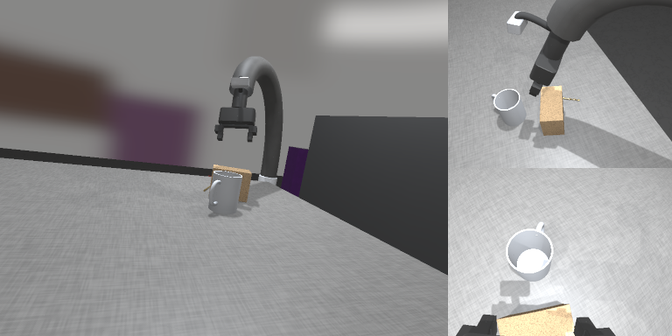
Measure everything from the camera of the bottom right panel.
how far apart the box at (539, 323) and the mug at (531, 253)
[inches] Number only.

6.7

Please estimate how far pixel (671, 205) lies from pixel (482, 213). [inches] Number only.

25.8

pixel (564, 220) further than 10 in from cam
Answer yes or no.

Yes

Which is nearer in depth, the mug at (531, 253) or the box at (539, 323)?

box

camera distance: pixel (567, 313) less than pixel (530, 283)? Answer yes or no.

Yes

